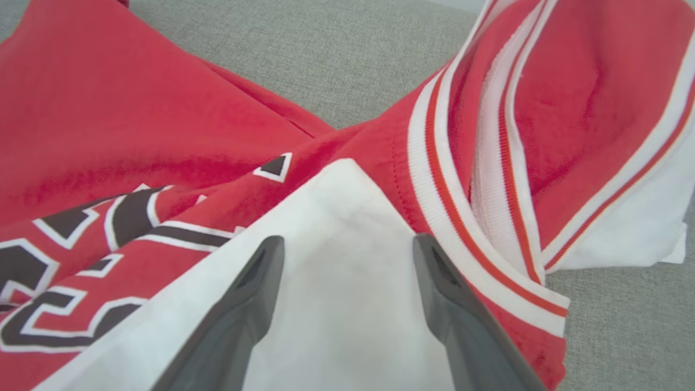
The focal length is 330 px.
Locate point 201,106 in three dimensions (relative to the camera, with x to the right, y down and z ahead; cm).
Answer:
(-6.8, -4.1, 16.0)

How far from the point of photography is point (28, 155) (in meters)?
0.151

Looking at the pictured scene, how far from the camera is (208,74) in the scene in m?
0.166

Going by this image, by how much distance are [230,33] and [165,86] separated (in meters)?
0.076

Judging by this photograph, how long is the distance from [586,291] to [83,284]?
20.7cm

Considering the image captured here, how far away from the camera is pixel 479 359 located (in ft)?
0.211

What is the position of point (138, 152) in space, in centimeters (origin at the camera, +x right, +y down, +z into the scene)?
(-9.2, -1.9, 14.8)

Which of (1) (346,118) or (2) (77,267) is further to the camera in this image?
(1) (346,118)

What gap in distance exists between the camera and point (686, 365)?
13.3cm

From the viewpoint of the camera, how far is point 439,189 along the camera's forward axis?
112 mm

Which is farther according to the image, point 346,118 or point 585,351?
point 346,118

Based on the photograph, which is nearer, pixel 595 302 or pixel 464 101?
pixel 464 101

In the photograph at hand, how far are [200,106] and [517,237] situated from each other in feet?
0.489

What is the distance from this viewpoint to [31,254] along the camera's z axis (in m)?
0.111

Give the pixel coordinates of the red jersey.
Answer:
(70,106)

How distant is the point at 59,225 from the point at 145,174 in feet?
0.132

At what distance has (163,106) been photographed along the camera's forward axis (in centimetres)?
16.0

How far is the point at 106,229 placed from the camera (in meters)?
0.112
